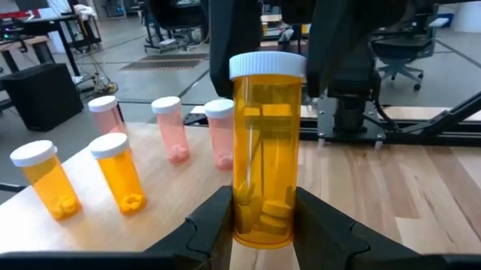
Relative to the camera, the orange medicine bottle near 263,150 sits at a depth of 4 in.
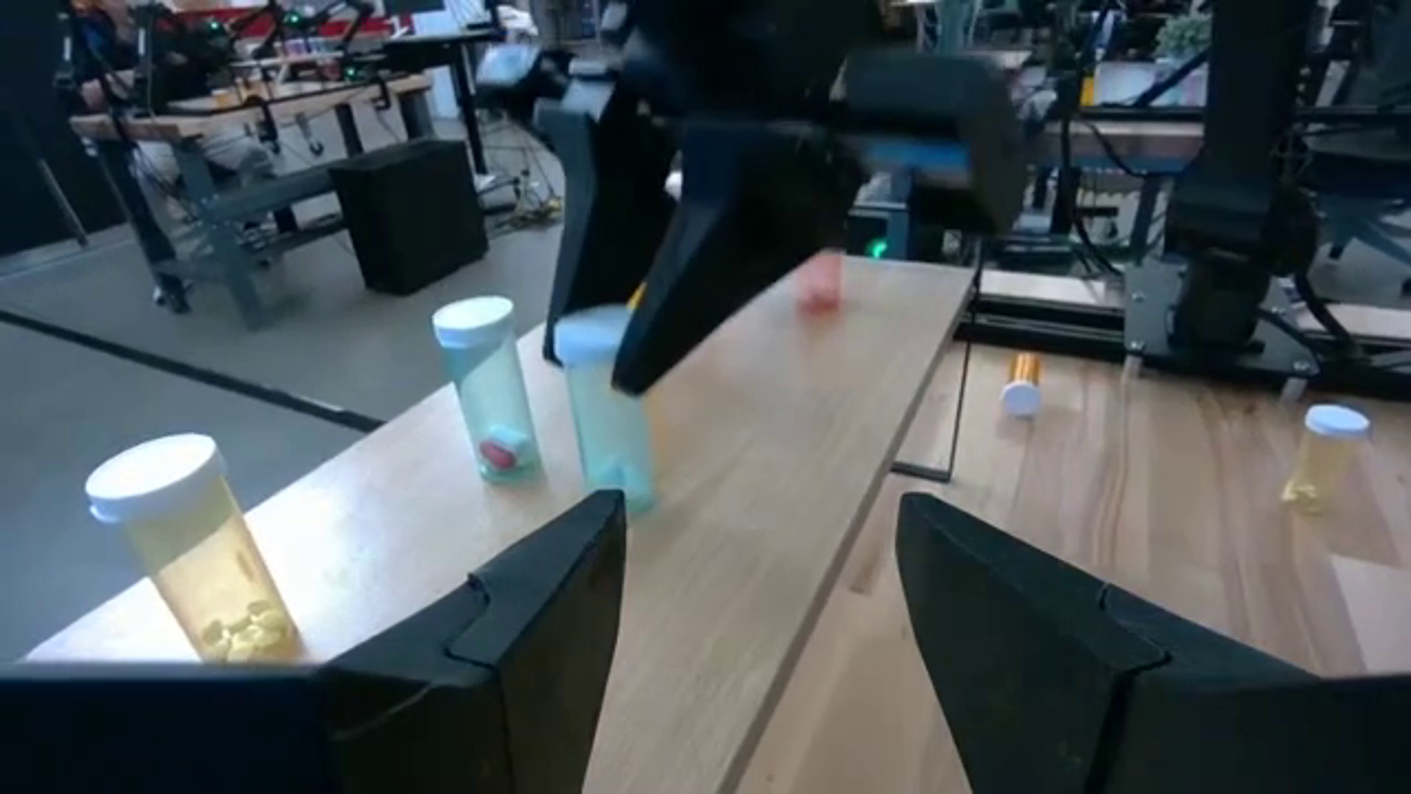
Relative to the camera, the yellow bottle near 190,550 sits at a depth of 7 in.
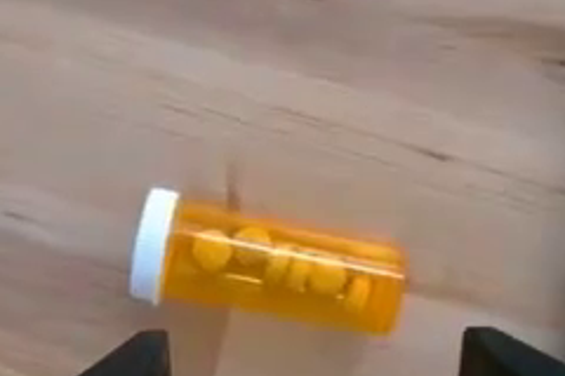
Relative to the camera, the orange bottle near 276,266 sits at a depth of 7 in.
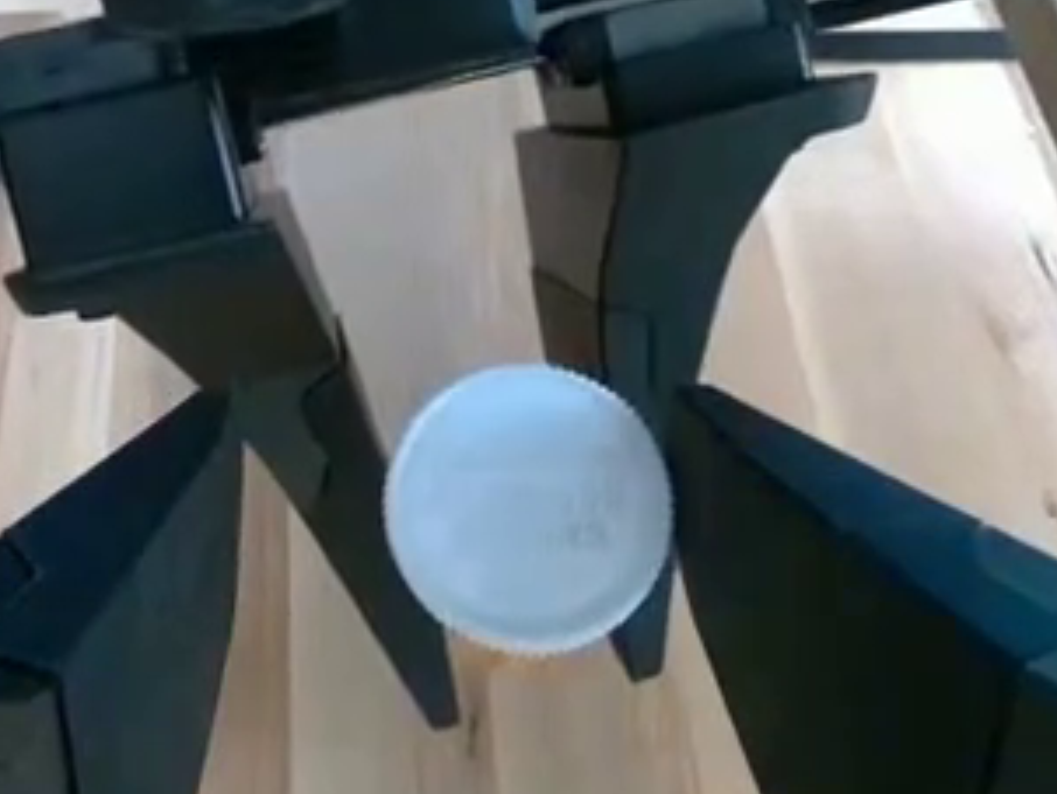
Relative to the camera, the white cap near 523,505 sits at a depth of 4 in.
